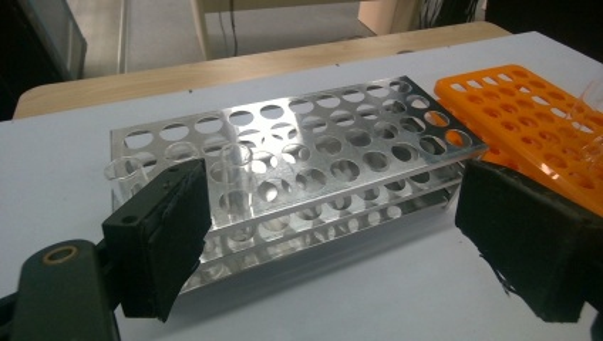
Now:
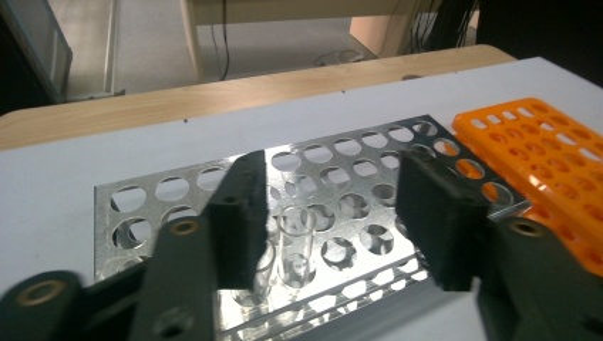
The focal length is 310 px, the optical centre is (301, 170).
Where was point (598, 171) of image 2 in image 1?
[564, 126]
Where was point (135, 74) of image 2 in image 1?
[147, 63]
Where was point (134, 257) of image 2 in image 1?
[143, 180]
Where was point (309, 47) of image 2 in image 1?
[317, 34]
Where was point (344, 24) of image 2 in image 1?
[352, 10]
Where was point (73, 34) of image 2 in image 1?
[87, 26]
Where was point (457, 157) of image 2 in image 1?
[426, 109]
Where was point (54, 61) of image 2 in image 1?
[70, 51]
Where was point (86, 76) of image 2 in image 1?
[100, 65]
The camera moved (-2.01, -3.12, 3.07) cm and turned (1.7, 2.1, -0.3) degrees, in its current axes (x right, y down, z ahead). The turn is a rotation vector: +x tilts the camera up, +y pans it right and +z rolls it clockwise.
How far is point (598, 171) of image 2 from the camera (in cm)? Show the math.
Same point in image 1: (564, 126)
Lens distortion: small
Corrected for the turn = (564, 126) rotated by (-1.7, -2.1, 0.3) degrees = (544, 138)
Parallax in x = 544 - 598 = -54 px
Pixels from centre = 544 - 301 = 243 px
Depth = (focal length * move right - pixels from centre * move ahead) / parallax = (310 * (-2.01) - 243 * 3.07) / (-54) = (-623.1 - 746.01) / (-54) = -1369.11 / (-54) = 25.4 cm
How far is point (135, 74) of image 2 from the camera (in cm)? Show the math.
Same point in image 1: (147, 63)
Lens distortion: small
Corrected for the turn = (147, 63) rotated by (-1.7, -2.1, 0.3) degrees = (135, 70)
Parallax in y = 70 - 74 = -4 px, too small to triangulate
Depth by eye ~ 168.0 cm
